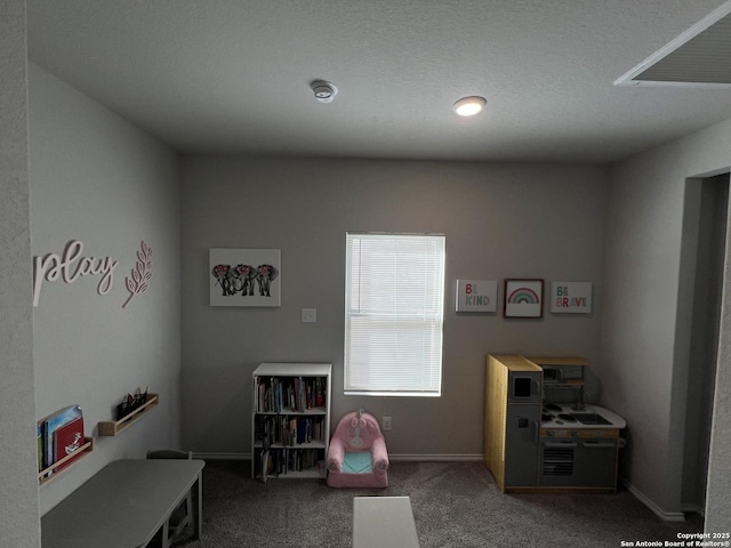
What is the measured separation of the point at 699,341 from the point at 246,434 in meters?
3.60

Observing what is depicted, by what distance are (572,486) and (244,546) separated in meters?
2.42

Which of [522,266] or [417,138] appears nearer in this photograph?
[417,138]

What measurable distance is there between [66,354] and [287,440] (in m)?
1.67

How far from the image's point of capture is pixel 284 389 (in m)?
2.99

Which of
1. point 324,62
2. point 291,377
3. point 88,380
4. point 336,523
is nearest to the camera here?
point 324,62

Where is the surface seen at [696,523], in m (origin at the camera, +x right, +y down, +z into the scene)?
(2.29, 1.73, 2.52)

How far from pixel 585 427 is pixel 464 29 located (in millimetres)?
2865

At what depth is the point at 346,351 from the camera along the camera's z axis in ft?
10.8

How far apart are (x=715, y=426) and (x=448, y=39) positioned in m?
1.47

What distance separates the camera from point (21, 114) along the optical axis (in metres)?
0.68

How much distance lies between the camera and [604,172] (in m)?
3.22

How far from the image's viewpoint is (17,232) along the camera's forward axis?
0.68 m

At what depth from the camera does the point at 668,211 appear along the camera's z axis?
8.52 feet

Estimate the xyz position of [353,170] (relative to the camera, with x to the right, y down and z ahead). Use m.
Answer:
(-0.10, -0.90, 3.17)

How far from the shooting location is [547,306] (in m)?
3.26

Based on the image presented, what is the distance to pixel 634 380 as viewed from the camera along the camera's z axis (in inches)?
112

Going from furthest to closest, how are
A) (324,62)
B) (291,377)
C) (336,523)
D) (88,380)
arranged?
(291,377) > (336,523) > (88,380) > (324,62)

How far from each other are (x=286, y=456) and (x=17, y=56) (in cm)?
297

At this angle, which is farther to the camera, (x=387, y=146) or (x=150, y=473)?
(x=387, y=146)

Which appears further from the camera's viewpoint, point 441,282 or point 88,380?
point 441,282

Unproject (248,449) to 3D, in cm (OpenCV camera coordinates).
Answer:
(-104, 156, 324)

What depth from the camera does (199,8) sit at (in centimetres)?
129
